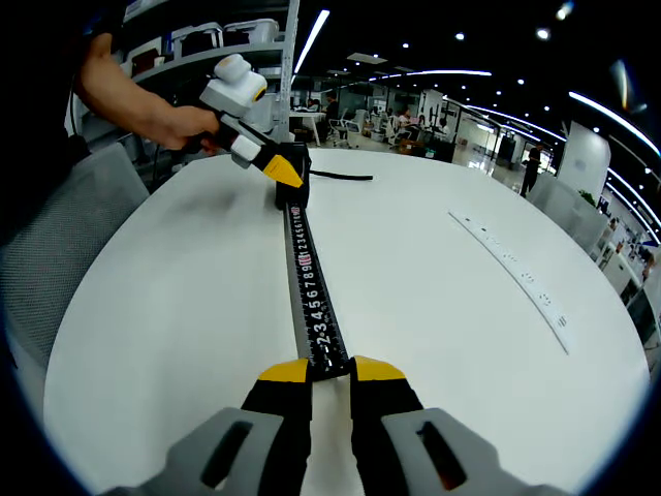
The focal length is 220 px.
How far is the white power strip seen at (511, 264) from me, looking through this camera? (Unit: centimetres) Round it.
24
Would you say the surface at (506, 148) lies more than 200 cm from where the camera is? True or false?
true
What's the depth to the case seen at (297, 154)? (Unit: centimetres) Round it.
26
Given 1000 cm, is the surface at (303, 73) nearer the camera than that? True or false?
true
